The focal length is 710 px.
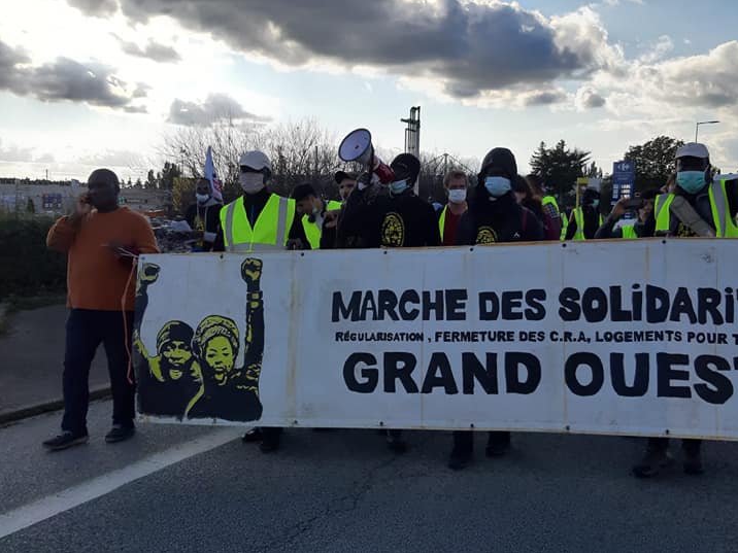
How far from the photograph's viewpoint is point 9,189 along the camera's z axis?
7608cm

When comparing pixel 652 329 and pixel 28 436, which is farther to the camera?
pixel 28 436

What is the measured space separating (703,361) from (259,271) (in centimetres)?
287

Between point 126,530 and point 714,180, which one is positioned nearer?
point 126,530

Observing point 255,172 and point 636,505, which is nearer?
point 636,505

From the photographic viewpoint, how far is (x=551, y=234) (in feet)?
22.3

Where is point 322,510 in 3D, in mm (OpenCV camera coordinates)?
(-260, 1305, 3947)

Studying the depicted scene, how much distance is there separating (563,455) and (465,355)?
107cm

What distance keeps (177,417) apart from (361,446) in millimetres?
1302

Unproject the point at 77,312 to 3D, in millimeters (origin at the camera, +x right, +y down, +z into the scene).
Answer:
(-2142, 266, 5281)

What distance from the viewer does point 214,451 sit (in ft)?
16.5

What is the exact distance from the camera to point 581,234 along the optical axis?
35.1 ft

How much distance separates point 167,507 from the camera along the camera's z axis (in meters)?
4.04

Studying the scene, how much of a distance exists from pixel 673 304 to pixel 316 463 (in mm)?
2494

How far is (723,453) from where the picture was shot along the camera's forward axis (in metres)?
4.77

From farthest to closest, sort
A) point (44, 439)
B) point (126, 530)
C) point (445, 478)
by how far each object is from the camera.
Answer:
point (44, 439)
point (445, 478)
point (126, 530)

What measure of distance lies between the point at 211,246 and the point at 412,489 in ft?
9.05

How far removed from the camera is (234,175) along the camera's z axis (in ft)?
98.9

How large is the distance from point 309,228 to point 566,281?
2.33m

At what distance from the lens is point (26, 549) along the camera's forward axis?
3.53 m

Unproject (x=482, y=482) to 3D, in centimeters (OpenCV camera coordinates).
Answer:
(70, 127, 432)

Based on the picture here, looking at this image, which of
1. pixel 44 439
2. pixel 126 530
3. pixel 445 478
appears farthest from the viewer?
pixel 44 439

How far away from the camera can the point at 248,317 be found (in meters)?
4.81
